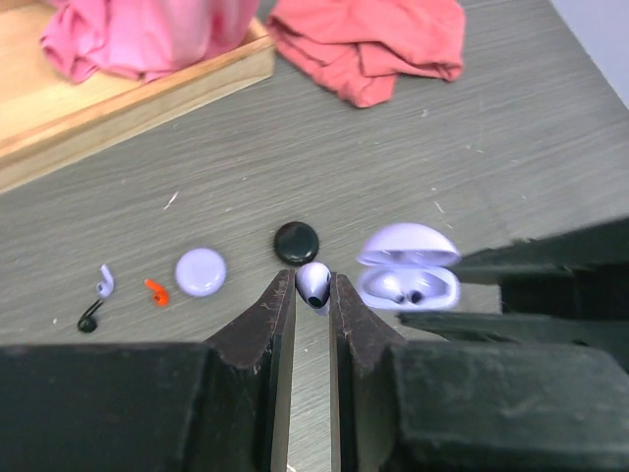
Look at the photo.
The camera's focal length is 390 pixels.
I'm trying to figure out if pixel [16, 152] or pixel [432, 92] is closer to the camera. Which?
pixel [16, 152]
How far away does pixel [137, 270] sit from the point where this was shot? I need it in centimeters. Leave out the unit.
38.5
Camera-to-pixel [505, 85] range? I need it in centimeters. Leave out the unit.
55.5
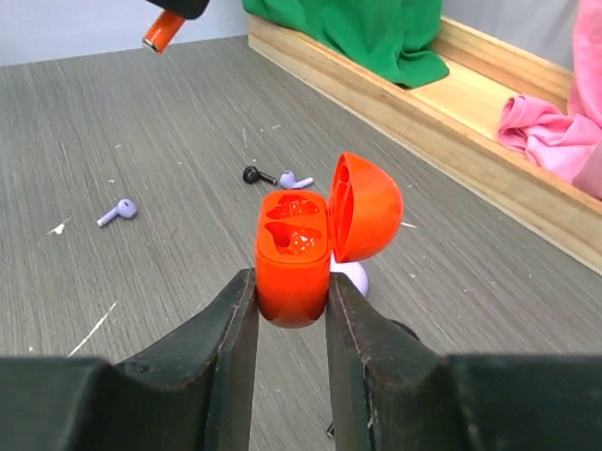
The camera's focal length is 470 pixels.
I'm trying to figure out if pixel [457, 66] or pixel [489, 310] is closer to the camera. Which?
pixel [489, 310]
How far away does pixel [47, 160] sit from the point where this was shot? I need it in centimeters. Leave out the unit.
44.7
Camera-to-pixel [397, 318] range? I need it in centimeters. Leave out the unit.
34.6
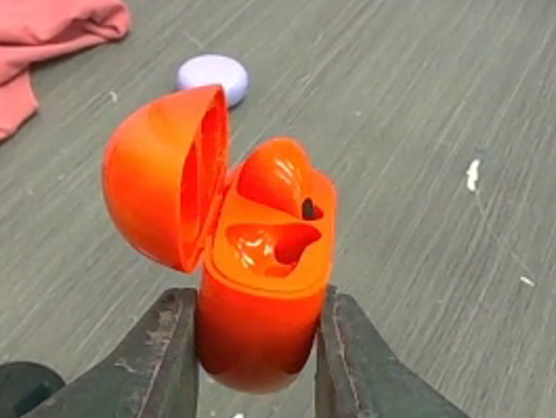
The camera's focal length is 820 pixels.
I'm trying to figure out if pixel [61, 175] or pixel [198, 353] is closer to the camera. Which?
pixel [198, 353]
How far away does pixel [173, 330] sit from the point where this was shot? I need it in centimeters. Leave out the unit.
12.0
Camera-to-pixel [508, 28] range? I need it in centimeters. Leave out the unit.
66.2
